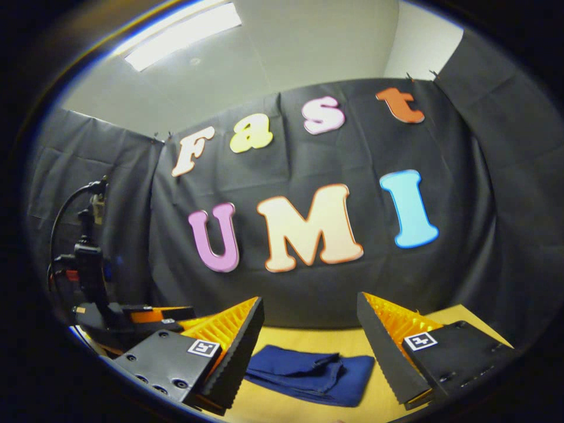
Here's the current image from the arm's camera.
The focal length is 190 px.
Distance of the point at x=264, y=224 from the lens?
72.8 cm

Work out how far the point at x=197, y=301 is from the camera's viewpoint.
80.6 cm

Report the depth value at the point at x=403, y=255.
50.7 cm

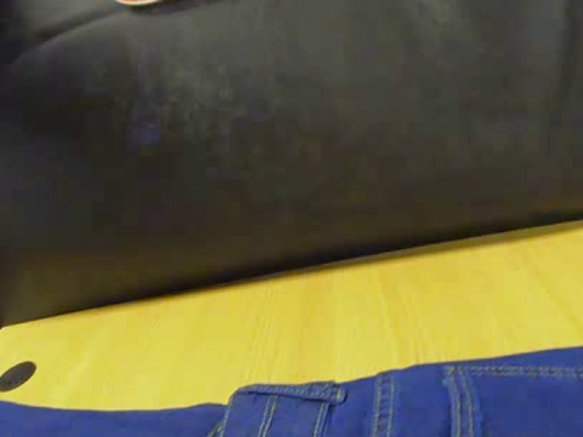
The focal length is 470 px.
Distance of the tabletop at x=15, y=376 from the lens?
42.5 cm

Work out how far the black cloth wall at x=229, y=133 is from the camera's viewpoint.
42.6 cm

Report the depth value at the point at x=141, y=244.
48.6 cm

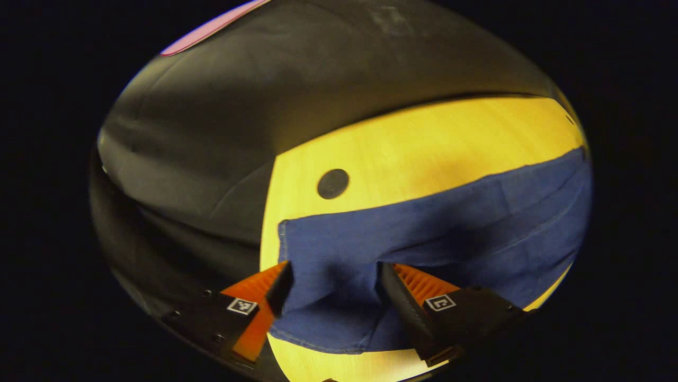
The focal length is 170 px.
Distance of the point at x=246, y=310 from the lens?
5.3 cm

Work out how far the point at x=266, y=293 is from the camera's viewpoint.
7.8 cm

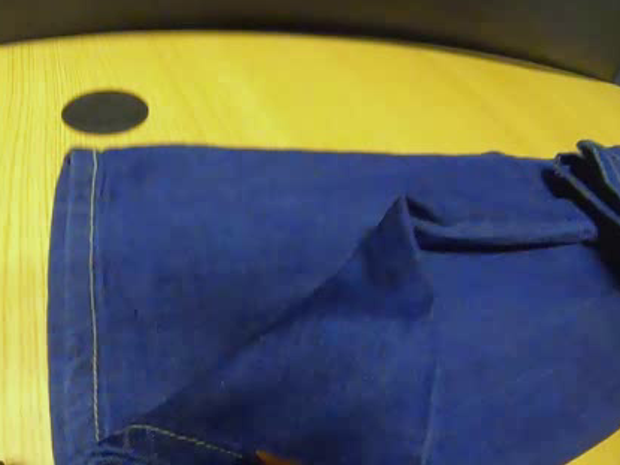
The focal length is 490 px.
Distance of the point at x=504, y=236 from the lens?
25.4 cm

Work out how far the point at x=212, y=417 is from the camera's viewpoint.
15.0 cm

